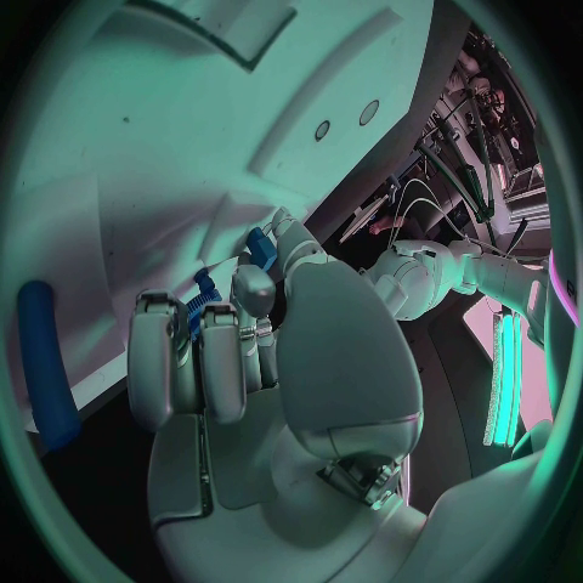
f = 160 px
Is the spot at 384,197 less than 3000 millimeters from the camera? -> yes
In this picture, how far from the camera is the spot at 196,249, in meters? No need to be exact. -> 0.10 meters or so.
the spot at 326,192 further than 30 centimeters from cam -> no
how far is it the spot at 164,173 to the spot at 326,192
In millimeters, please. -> I'd say 176 millimeters.
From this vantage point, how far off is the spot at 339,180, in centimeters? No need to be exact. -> About 18 centimeters from the camera.
